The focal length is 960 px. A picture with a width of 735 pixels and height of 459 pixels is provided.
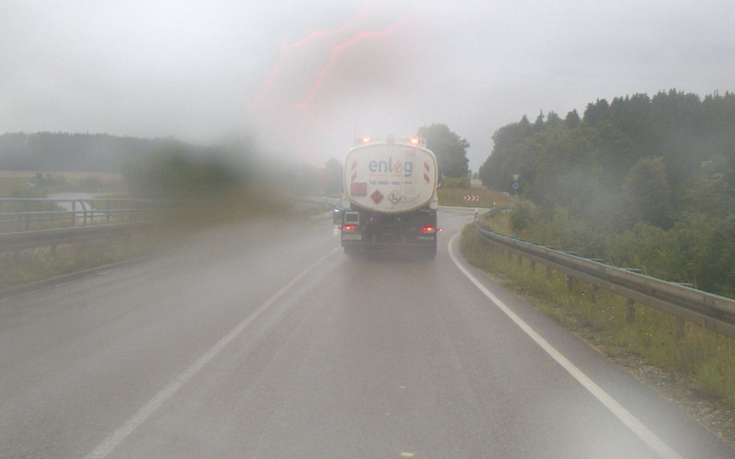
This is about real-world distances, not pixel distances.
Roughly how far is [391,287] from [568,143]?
25994mm

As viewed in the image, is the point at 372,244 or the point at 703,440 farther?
the point at 372,244

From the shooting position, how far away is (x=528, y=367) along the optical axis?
902 centimetres

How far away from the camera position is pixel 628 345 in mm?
10444

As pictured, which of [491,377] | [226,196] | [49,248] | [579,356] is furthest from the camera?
[226,196]

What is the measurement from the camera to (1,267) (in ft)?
50.4

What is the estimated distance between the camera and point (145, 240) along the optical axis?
25311mm

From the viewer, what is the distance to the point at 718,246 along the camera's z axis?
15.4 meters

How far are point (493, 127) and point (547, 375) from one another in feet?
51.3

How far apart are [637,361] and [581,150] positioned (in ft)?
127

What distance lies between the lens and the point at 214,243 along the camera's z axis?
108 ft

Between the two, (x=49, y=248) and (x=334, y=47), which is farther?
(x=334, y=47)

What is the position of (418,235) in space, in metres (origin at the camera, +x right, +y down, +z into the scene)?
(1.26, 0.14, 23.99)

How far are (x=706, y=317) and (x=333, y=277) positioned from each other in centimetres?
1611

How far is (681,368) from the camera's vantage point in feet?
28.9

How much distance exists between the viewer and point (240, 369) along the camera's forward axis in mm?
8650

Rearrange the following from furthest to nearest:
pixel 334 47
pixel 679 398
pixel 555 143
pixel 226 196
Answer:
pixel 226 196 → pixel 555 143 → pixel 334 47 → pixel 679 398

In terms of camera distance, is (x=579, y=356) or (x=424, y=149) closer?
(x=579, y=356)

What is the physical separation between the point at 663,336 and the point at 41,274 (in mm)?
11151

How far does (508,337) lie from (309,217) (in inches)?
532

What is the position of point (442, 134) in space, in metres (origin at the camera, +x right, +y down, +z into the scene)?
(1.89, -2.27, 23.90)

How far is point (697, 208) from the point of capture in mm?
15878

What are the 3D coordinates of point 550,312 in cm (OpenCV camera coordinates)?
(255, 111, 1329)
